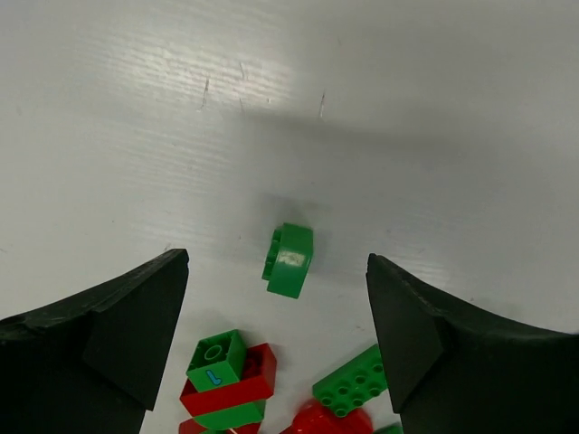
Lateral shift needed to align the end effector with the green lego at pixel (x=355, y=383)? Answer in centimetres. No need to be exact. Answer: That's 5cm right.
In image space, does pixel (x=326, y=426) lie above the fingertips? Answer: No.
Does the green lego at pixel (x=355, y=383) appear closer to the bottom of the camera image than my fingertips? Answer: Yes.
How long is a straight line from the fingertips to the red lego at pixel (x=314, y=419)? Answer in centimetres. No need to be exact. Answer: The gap is 18cm.
